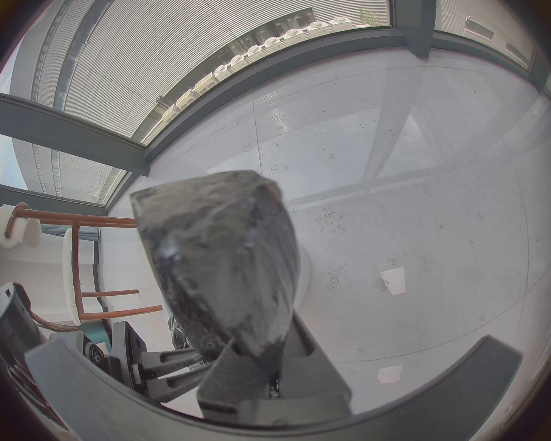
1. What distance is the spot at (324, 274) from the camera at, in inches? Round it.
13
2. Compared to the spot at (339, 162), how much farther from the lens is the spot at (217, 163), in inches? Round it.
6
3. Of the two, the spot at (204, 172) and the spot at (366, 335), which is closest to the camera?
spot at (366, 335)
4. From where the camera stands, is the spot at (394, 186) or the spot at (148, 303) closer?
spot at (394, 186)
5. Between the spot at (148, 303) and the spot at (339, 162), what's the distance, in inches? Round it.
45
